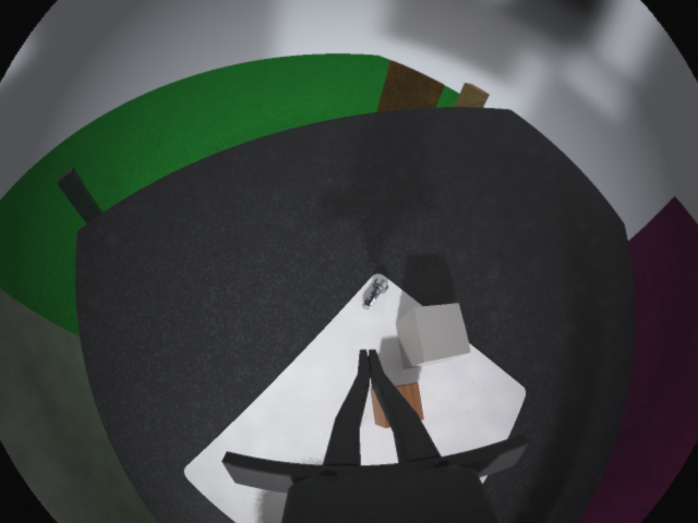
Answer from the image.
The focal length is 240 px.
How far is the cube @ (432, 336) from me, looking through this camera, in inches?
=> 6.9 inches or so.
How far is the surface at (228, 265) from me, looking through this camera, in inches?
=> 8.9 inches or so.
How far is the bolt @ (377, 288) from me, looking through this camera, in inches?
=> 9.0 inches or so.
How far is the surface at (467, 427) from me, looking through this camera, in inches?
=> 6.9 inches or so.
